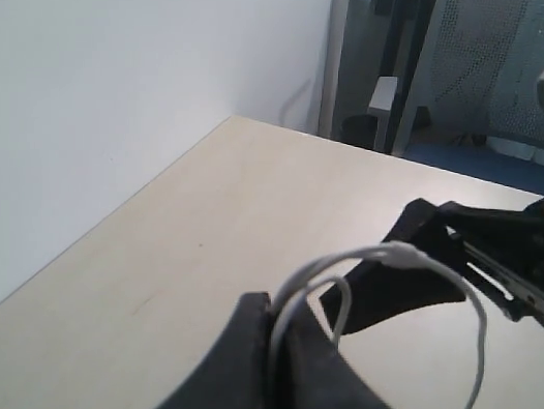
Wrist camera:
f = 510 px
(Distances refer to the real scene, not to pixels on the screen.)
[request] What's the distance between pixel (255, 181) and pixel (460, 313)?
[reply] 353 millimetres
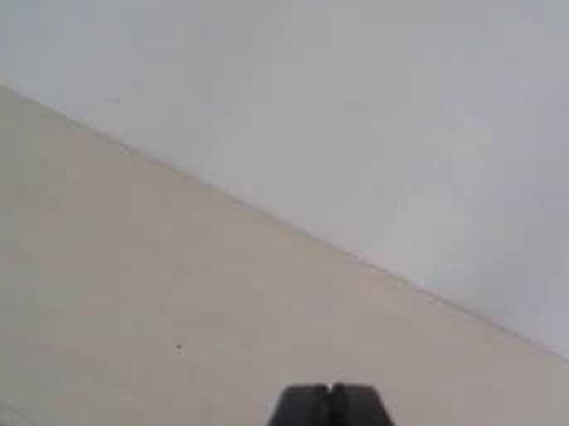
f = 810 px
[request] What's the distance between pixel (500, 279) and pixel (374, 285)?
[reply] 132 millimetres
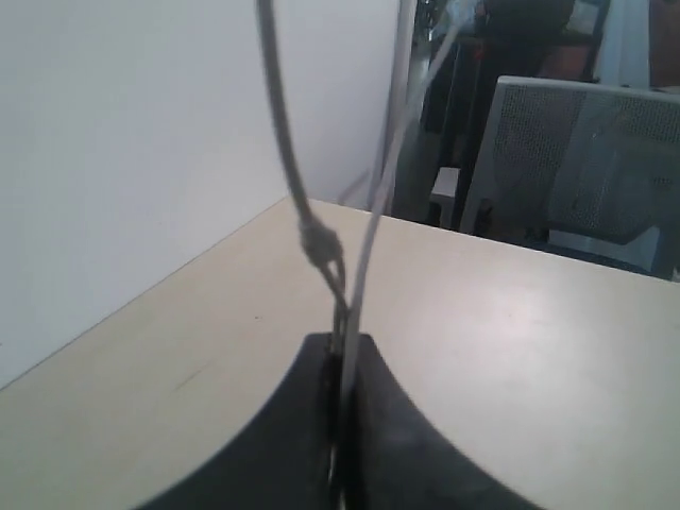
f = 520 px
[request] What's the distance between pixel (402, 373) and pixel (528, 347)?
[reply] 155 millimetres
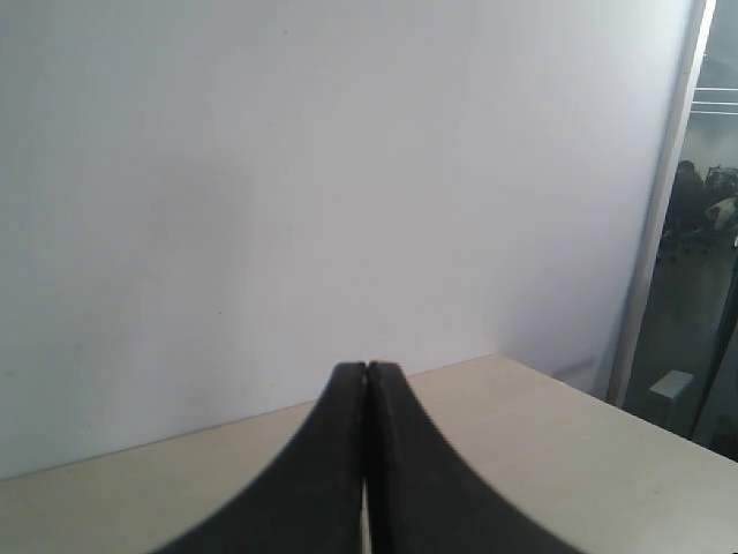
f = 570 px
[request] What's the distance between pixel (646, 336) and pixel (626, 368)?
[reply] 132 millimetres
